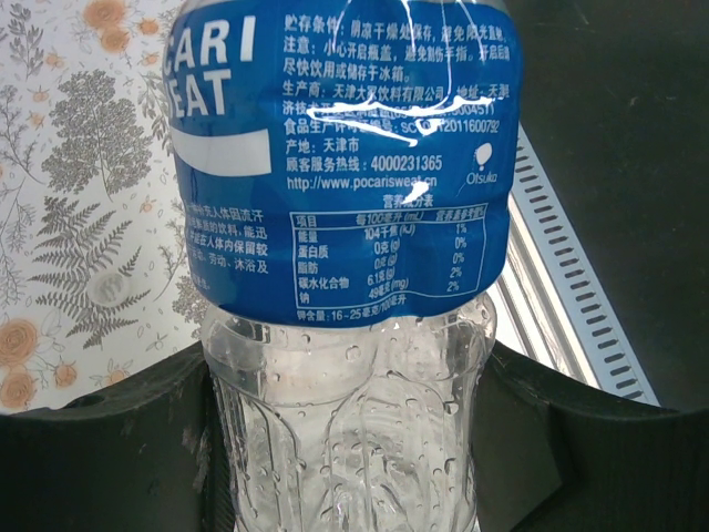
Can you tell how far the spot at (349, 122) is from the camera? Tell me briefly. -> Approximately 2.5 inches.
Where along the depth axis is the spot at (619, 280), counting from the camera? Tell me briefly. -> Around 15.2 inches.
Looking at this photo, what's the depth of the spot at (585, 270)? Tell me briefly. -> Approximately 15.3 inches.
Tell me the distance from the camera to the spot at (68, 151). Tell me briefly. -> Maybe 16.8 inches.
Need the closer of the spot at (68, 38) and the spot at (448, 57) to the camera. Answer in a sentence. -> It's the spot at (448, 57).
